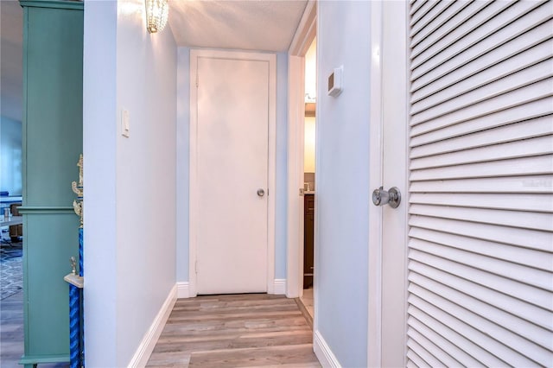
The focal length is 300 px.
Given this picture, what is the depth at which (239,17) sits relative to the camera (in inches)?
85.7

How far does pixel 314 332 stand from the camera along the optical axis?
5.82 ft

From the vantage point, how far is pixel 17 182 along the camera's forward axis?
758 centimetres

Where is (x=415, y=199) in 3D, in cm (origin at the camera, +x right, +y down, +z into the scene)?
(39, 4, 82)

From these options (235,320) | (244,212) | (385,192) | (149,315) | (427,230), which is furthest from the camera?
(244,212)

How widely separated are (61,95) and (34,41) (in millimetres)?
284

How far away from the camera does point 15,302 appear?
103 inches

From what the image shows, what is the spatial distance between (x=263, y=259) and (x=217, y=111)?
1438mm

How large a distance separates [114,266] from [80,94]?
0.89 meters

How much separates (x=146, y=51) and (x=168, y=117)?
2.25ft

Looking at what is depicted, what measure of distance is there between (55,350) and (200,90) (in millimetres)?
2123

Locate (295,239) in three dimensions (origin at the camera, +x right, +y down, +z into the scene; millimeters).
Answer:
(175, 502, 2664)

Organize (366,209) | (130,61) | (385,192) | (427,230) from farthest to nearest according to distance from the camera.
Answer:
(130,61) > (366,209) > (385,192) > (427,230)

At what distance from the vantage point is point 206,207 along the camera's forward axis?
107 inches

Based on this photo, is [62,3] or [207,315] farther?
[207,315]

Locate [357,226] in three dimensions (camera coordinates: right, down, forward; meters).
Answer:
(0.33, 0.18, 1.22)

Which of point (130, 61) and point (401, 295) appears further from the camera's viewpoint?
point (130, 61)

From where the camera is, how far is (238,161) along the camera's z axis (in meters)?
2.75

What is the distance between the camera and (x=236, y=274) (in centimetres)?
275

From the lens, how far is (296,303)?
99.4 inches

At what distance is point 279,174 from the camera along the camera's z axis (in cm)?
278

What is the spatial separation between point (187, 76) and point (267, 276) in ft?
6.50
